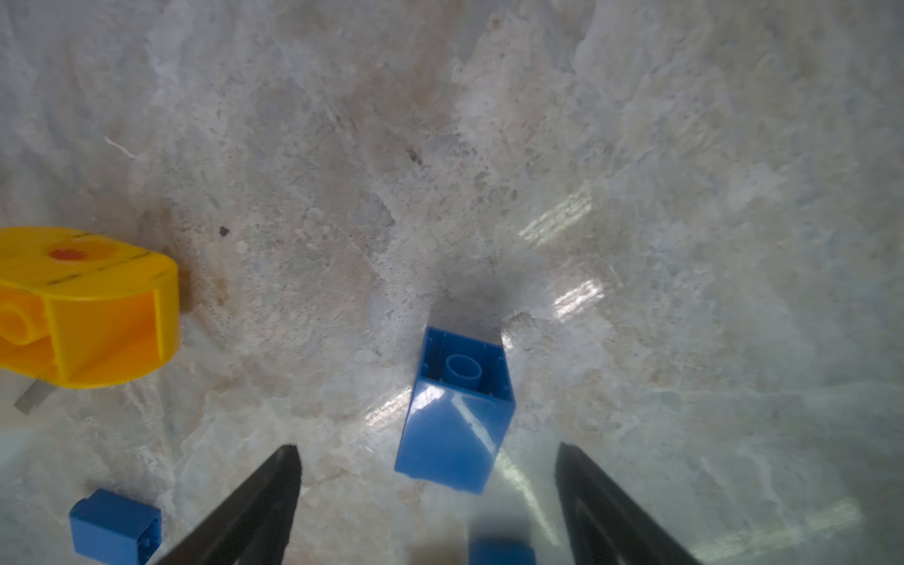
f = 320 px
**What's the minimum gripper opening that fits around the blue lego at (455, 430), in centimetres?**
3.2cm

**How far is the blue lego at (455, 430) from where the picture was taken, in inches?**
4.1in

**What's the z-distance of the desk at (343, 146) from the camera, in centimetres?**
10.7cm

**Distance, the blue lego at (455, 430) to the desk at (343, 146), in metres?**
0.096m

